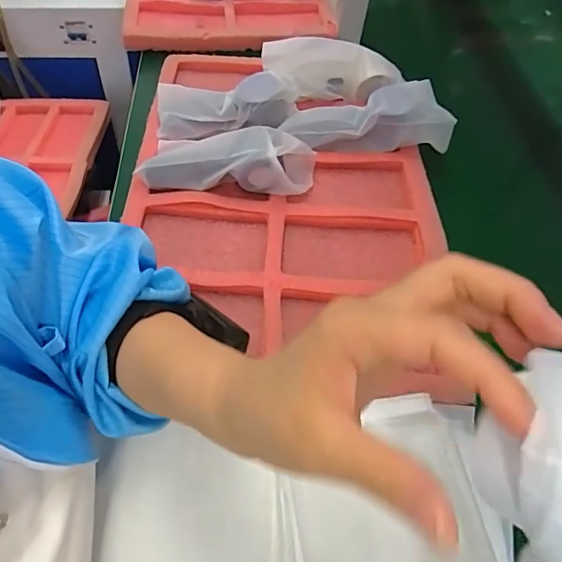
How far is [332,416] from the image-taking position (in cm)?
20.8

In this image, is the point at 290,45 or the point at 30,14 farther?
the point at 30,14

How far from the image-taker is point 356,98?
0.62 metres

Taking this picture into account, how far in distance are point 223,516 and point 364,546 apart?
0.10 m

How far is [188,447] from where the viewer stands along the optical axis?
41.1cm

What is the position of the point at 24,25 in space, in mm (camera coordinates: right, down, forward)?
(-443, -439, 729)

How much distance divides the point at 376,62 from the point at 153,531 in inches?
22.19

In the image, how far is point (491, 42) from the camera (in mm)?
1205

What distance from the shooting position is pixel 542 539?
17.5cm

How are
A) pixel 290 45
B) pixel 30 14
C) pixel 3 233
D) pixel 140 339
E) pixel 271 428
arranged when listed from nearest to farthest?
pixel 271 428
pixel 3 233
pixel 140 339
pixel 290 45
pixel 30 14

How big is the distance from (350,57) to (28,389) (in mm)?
519

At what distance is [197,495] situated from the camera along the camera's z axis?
40.4 cm

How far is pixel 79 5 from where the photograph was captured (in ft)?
2.32

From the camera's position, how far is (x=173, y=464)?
406mm

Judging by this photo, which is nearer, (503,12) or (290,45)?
(290,45)

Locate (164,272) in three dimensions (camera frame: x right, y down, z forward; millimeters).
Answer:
(-87, -8, 353)

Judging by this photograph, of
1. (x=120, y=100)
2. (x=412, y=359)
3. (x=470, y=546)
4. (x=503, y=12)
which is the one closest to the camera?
(x=412, y=359)

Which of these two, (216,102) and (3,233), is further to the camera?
(216,102)

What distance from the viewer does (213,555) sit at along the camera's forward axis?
1.278 ft

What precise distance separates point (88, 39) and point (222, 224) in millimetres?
499

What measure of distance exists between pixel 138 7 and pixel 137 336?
2.017ft

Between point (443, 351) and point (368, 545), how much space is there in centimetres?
25.8

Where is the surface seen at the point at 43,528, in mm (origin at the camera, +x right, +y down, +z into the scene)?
(-129, 130, 273)
